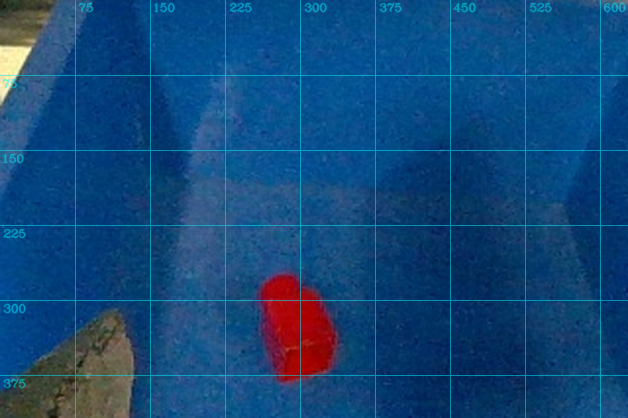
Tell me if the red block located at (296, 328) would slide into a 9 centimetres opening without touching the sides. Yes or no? Yes.
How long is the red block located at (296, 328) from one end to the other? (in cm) 6 centimetres.
